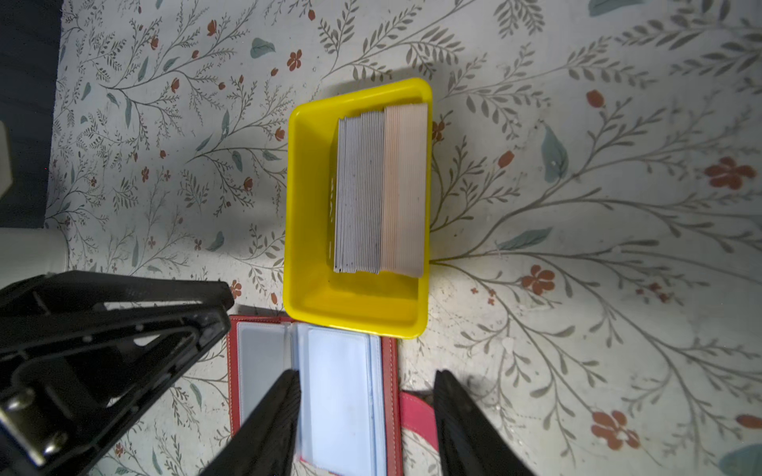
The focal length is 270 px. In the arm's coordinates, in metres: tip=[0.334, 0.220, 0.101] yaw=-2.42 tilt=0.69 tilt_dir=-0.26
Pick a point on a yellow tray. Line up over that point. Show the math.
Yellow tray: at (371, 303)
Spot straight below the gripper: (427, 329)
Offset right in the image ≈ -0.035 m
Offset up in the image ≈ 0.015 m
Image right, in the arm's axes = (cos(yaw), sin(yaw)) = (cos(-2.42), sin(-2.42)) = (-0.751, -0.661)
Image up, in the arm's axes = (-sin(yaw), cos(yaw)) = (0.661, -0.751)
Move = offset right × image right + offset up × image up = -0.035 × (-0.751, -0.661) + 0.015 × (0.661, -0.751) = (0.036, 0.012) m
Target = tip + move = (0.334, 0.220) + (0.036, 0.012) = (0.370, 0.232) m
Length of the move = √(0.036² + 0.012²) = 0.038 m
Lined up already (within 0.02 m)? 0.038 ≥ 0.02, so no
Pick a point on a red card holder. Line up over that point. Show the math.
Red card holder: at (393, 394)
Spot straight below the gripper: (427, 329)
Offset right in the image ≈ -0.023 m
Offset up in the image ≈ -0.041 m
Image right, in the arm's axes = (cos(yaw), sin(yaw)) = (cos(-2.42), sin(-2.42)) = (-0.751, -0.661)
Image up, in the arm's axes = (-sin(yaw), cos(yaw)) = (0.661, -0.751)
Move = offset right × image right + offset up × image up = -0.023 × (-0.751, -0.661) + (-0.041) × (0.661, -0.751) = (-0.010, 0.046) m
Target = tip + move = (0.334, 0.220) + (-0.010, 0.046) = (0.324, 0.266) m
Length of the move = √((-0.010)² + 0.046²) = 0.047 m
Lined up already (within 0.02 m)? 0.047 ≥ 0.02, so no
